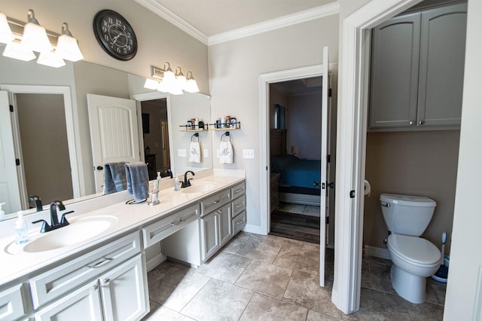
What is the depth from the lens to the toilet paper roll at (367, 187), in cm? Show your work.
Opposite edges: (367, 180), (367, 196)
Physical span parallel to the image plane: about 13.7 cm
Span in the image = 196 - 180 = 16 px
Focal length: about 220 px
Depth = focal length * physical span / span in the image = 220 * 13.7 / 16 = 188.4 cm
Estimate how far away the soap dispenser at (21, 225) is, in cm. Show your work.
Opposite edges: (21, 211), (21, 244)
Physical span parallel to the image plane: about 18.4 cm
Span in the image = 244 - 211 = 33 px
Depth = focal length * physical span / span in the image = 220 * 18.4 / 33 = 122.7 cm
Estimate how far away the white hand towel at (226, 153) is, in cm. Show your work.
Opposite edges: (226, 141), (225, 163)
Physical span parallel to the image plane: about 30.8 cm
Span in the image = sqrt((226 - 225)^2 + (163 - 141)^2) = 22 px
Depth = focal length * physical span / span in the image = 220 * 30.8 / 22 = 308.0 cm
